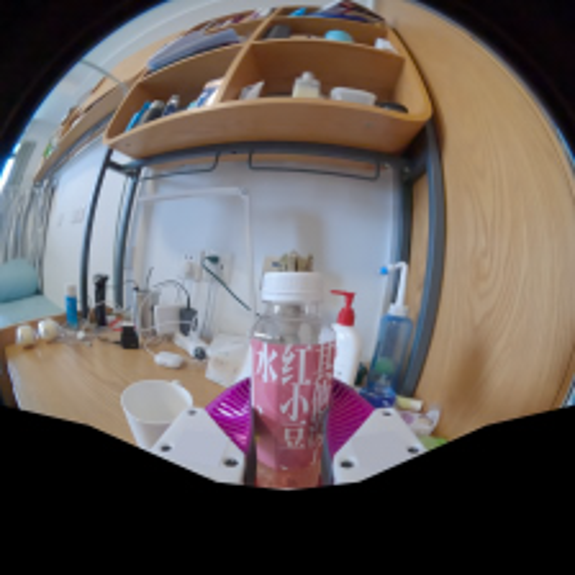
Input: Roughly how far is the surface at <355, 252> from the surface at <376, 399> in the actual scene? (in cm) Tell me briefly.
Output: ~34.9cm
Input: How much farther away does the surface at <319, 111> sit than the surface at <293, 417>? (in cm) Tell me briefly.
Output: My estimate is 20.4cm.
Input: Estimate depth: the surface at <355, 252>. (in cm) Tell me briefly.
Output: About 54.0cm from the camera.
Input: What's the depth of the surface at <373, 345> in this frame? (in cm) Tell me briefly.
Output: 54.7cm from the camera.
Input: How far does the surface at <373, 345> sit from the surface at <293, 417>? (in cm) Tell me briefly.
Output: ~50.7cm
Input: How far does the surface at <376, 399> lie from the point of view of this shot? (in cm) Tell me briefly.
Output: That's 32.3cm.
Input: Where along the depth axis is the surface at <414, 175>, counting from the camera? (in cm) Tell me briefly.
Output: The depth is 40.9cm.
